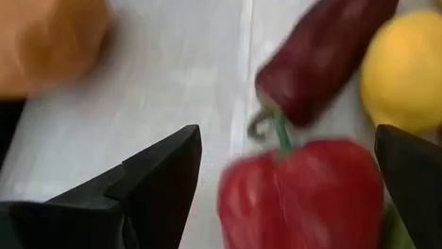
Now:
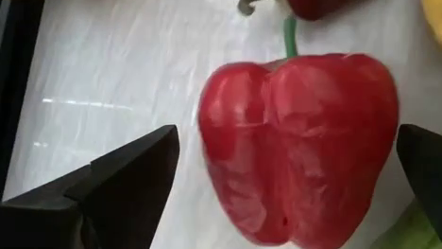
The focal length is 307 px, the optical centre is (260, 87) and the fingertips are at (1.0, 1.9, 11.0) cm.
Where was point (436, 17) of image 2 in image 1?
[374, 110]
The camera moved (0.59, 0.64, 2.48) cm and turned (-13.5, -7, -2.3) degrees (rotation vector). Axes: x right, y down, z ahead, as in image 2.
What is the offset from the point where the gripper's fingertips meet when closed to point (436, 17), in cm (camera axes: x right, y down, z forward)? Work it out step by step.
Match in image 1: (374, 110)
Lens distortion: small
Without the rotation = (374, 110) rotated by (13.5, 7, 2.3) degrees = (421, 42)
Parallax in y = 42 - 17 = 25 px
Pixels from centre = 42 - 87 = -45 px
Depth = (focal length · move down - pixels from centre · move ahead) / parallax = (307 · 0.64 - (-45) · 2.48) / 25 = (196.48 - (-111.6)) / 25 = 308.08 / 25 = 12.3 cm
Right of the camera = (x - centre x) · depth / focal length = (436 - 260) · 12.3 / 307 = 7.1 cm
Down from the camera = (y - centre y) · depth / focal length = (17 - 87) · 12.3 / 307 = -2.8 cm
Offset = (right, down, depth) - fingertips = (7.1, -2.8, 12.3) - (1.0, 1.9, 11.0) = (6.1, -4.7, 1.3) cm
Between the fingers? no
